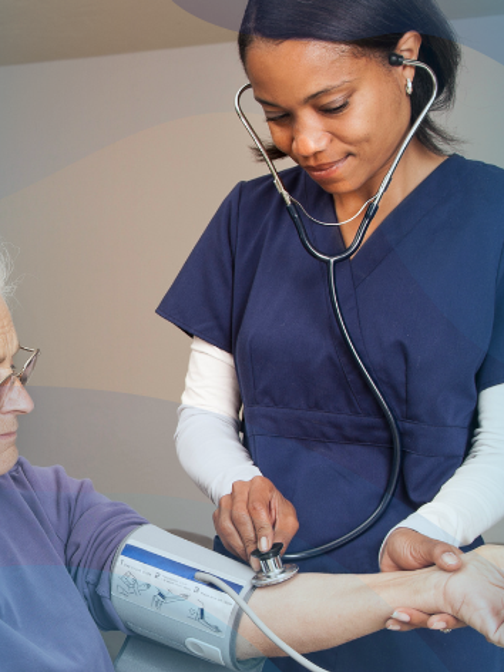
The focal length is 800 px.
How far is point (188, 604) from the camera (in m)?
0.749
